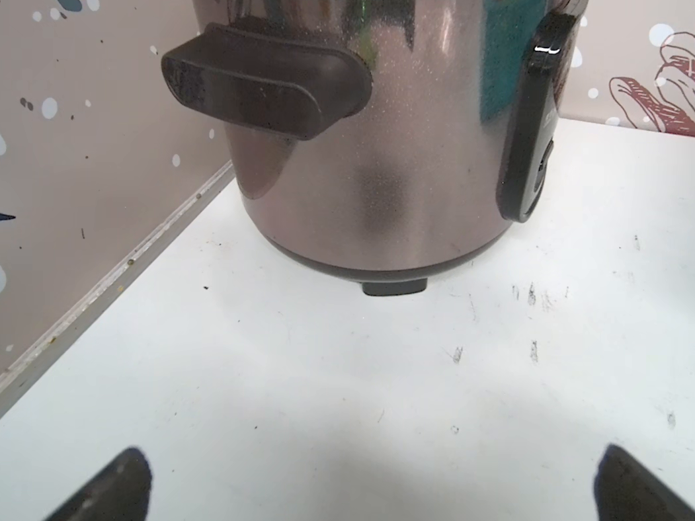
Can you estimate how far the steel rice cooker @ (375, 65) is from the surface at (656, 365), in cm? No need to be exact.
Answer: about 20 cm
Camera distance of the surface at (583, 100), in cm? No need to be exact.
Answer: about 42 cm
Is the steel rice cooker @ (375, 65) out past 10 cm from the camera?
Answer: yes
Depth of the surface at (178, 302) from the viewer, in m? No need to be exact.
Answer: about 0.28 m
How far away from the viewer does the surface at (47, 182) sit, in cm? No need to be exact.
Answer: about 30 cm
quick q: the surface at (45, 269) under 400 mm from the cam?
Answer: yes
